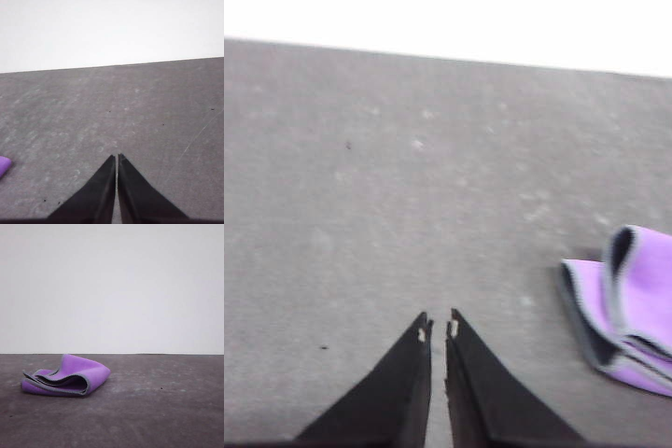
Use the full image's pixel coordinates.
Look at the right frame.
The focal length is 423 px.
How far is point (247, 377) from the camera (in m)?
0.26
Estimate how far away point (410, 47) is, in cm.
67.5
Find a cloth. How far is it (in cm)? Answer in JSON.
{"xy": [660, 313], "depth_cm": 31.4}
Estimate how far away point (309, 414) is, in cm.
24.4
